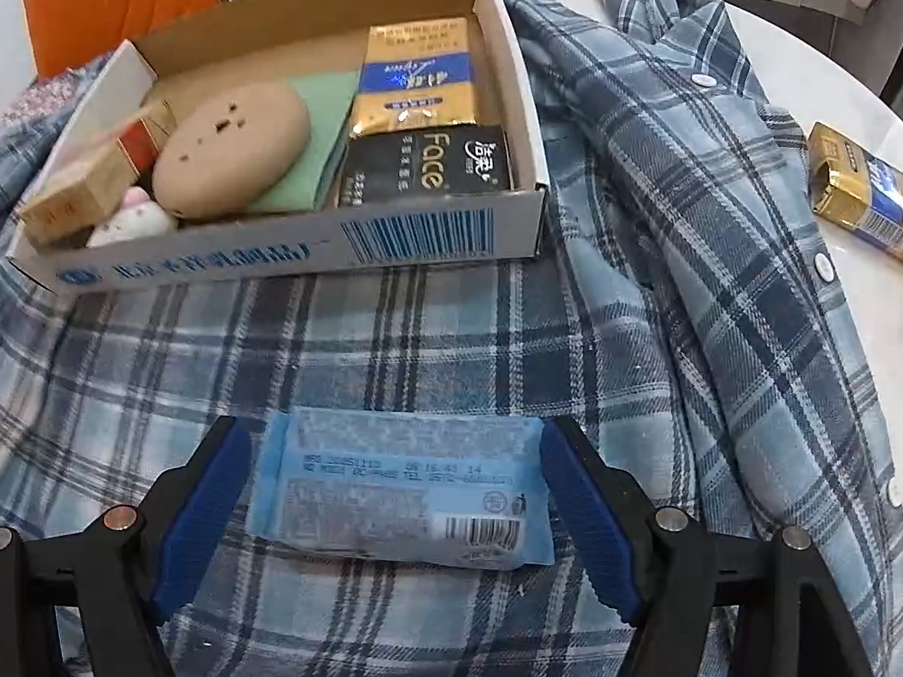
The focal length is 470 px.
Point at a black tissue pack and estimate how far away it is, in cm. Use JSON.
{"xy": [424, 168], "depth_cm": 16.7}
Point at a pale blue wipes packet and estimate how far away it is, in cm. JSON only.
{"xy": [397, 490], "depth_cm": 11.5}
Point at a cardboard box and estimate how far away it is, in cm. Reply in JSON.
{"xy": [321, 249], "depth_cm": 16.4}
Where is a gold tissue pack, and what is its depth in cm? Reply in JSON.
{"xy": [417, 76], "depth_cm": 19.9}
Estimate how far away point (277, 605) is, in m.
0.124
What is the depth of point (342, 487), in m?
0.118
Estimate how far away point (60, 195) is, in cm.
16.8
